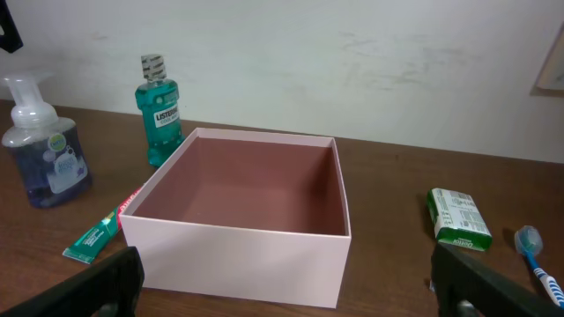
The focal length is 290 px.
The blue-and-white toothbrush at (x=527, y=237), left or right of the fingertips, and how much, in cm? Right 29.3 cm
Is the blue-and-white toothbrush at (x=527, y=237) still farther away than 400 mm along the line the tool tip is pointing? No
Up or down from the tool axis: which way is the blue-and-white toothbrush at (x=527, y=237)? Down
